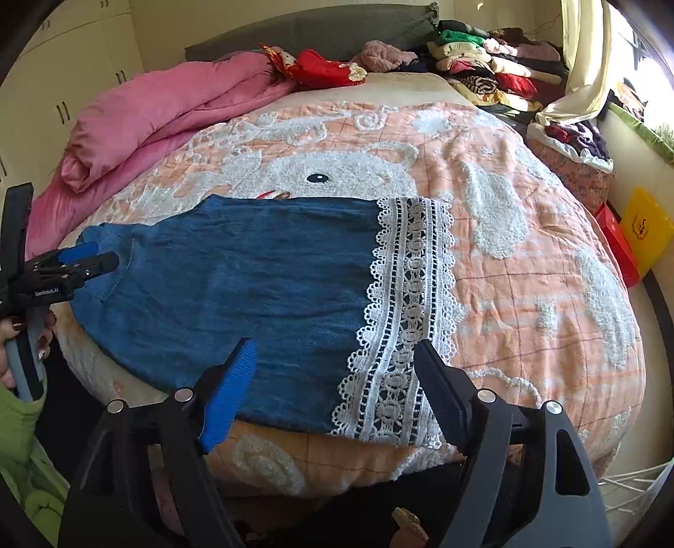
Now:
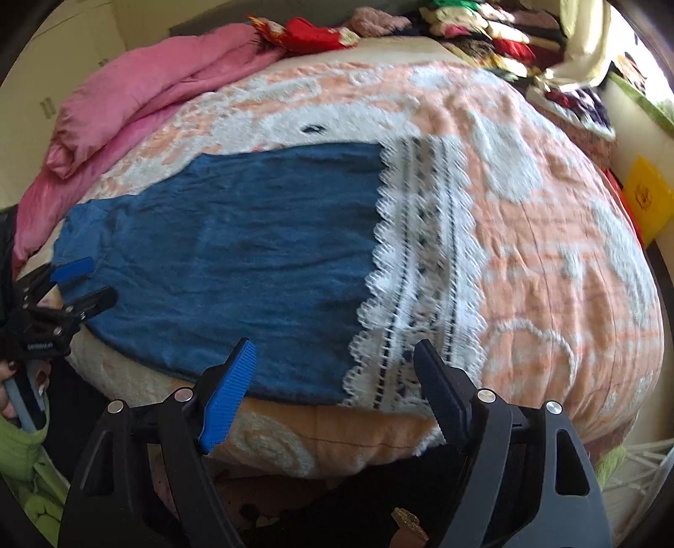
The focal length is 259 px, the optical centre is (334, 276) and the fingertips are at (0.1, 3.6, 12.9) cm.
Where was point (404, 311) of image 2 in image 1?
[385, 360]
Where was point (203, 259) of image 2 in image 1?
[214, 301]
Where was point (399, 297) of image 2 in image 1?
[382, 348]
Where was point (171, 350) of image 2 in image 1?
[183, 378]
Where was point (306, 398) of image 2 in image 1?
[300, 427]
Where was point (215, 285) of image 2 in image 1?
[224, 326]
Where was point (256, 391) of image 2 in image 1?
[258, 419]
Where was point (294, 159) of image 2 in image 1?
[297, 213]
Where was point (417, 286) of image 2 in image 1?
[398, 339]
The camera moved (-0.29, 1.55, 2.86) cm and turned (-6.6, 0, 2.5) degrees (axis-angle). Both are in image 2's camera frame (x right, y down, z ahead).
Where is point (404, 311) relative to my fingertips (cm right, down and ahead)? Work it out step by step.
In image 1: (385, 360)
Lens distortion: too large to triangulate
Depth ≈ 13.5 cm
Right of the camera ≈ 3.8 cm
Down from the camera ≈ 1.9 cm
Offset = (right, down, depth) - fingertips = (3.8, 1.9, 13.5) - (0.1, 3.6, 12.9) = (3.7, -1.7, 0.6) cm
Between the fingers? maybe
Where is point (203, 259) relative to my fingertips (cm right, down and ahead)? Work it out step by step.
In image 1: (214, 301)
Lens distortion: too large to triangulate
Depth ≈ 18.6 cm
Right of the camera ≈ -10.4 cm
Down from the camera ≈ -1.4 cm
Offset = (right, down, depth) - fingertips = (-10.4, -1.4, 18.6) - (0.1, 3.6, 12.9) = (-10.5, -5.0, 5.7) cm
Between the fingers? no
